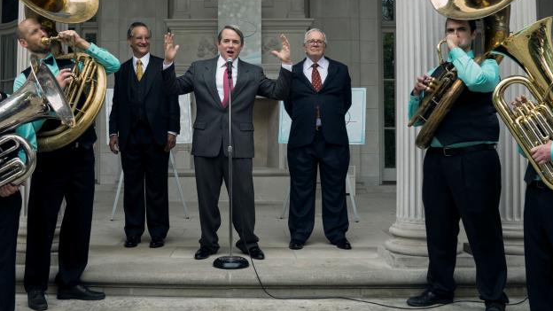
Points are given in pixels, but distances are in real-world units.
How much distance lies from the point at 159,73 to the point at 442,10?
2591mm

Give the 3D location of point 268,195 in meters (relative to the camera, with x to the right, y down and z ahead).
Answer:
(-0.15, 0.64, 8.26)

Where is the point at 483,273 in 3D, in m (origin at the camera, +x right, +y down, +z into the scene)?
(1.28, 0.74, 3.35)

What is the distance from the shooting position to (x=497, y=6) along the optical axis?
3128 millimetres

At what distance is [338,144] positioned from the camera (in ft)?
16.3

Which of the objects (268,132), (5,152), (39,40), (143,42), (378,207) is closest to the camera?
(5,152)

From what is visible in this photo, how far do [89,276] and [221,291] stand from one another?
38.8 inches

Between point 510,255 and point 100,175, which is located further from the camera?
point 100,175

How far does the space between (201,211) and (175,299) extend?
916 mm

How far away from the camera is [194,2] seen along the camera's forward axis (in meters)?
9.44

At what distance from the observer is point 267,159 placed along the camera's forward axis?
942 cm

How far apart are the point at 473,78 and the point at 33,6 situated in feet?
9.07

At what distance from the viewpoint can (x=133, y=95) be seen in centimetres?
471

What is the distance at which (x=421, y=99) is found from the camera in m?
3.49

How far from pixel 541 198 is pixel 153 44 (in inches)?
326

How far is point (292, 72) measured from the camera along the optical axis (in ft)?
16.0

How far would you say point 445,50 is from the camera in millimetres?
4257

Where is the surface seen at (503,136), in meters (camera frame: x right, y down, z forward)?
(1.75, -0.15, 4.17)

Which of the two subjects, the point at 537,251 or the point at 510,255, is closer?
the point at 537,251

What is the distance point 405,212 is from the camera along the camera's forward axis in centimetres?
424

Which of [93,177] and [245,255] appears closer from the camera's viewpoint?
[93,177]

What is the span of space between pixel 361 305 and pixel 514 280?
116cm

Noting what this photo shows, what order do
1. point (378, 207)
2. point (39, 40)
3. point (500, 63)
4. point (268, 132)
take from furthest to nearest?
point (268, 132) > point (378, 207) > point (500, 63) > point (39, 40)
